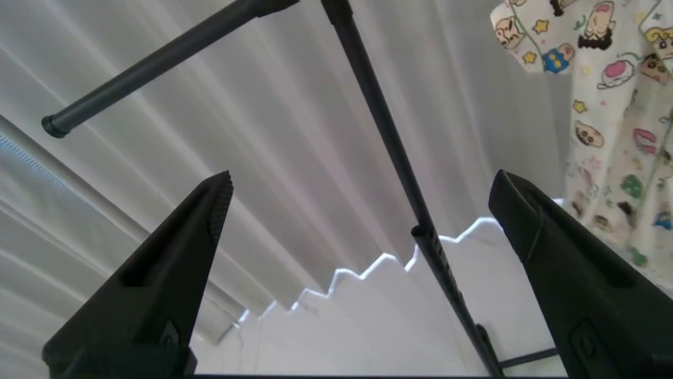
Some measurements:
viewer distance to the point at 538,330:
99.8 cm
depth separation the point at 447,350 to the point at 73,264:
22.8 cm
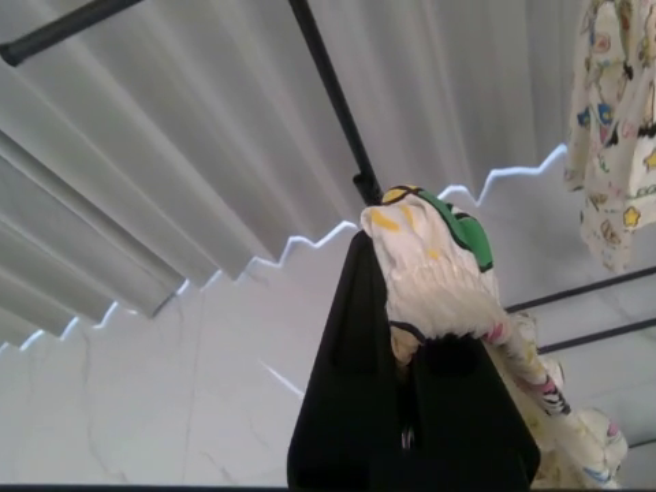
viewer distance to the point at 231,395:
144.5 cm
